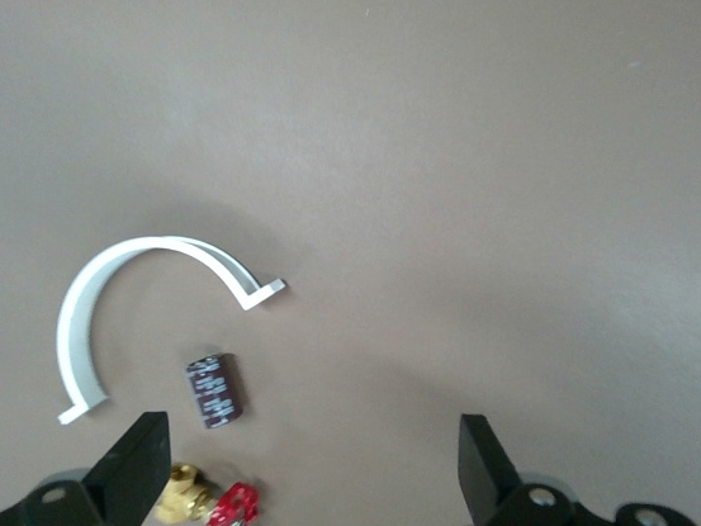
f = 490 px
How far does the bare bench located at (506, 136) lie from the point of view of this shot? [cm] A rough figure will do. Answer in a sentence.
The image puts the bare bench located at (506, 136) at a depth of 33 cm.

The surface at (385, 86) from the red valve handle located at (233, 519), distance? [cm] A rough figure will do. Answer in a sentence.
The surface at (385, 86) and the red valve handle located at (233, 519) are 32 cm apart.

What's the depth to the red valve handle located at (233, 519)? [cm] A rough figure will do. Answer in a sentence.
Along the camera's viewing axis, the red valve handle located at (233, 519) is 34 cm out.

How far does the white curved clip located at (81, 313) lie from the point of view of this shot? [cm] A rough figure will do. Answer in a sentence.
Along the camera's viewing axis, the white curved clip located at (81, 313) is 37 cm out.

